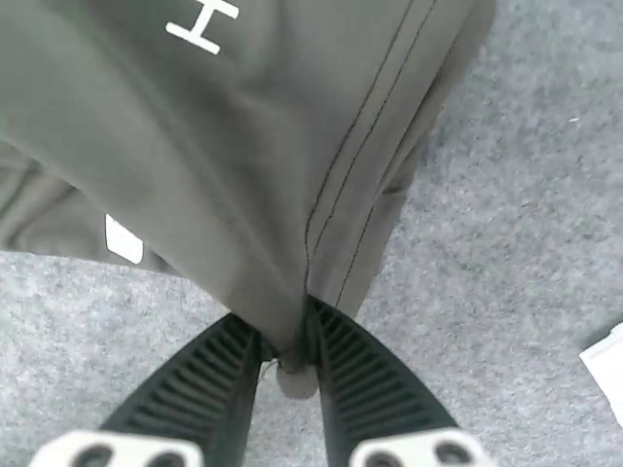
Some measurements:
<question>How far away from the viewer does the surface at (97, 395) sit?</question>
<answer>8.9 inches.</answer>
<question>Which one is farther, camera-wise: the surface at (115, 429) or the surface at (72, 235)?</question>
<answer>The surface at (72, 235).</answer>
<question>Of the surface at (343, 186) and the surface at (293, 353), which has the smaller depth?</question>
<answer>The surface at (293, 353).</answer>
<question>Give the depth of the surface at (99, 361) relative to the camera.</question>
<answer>8.6 inches.</answer>
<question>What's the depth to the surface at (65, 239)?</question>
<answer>7.6 inches.</answer>
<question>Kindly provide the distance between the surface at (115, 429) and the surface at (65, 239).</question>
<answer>5.5 inches.</answer>
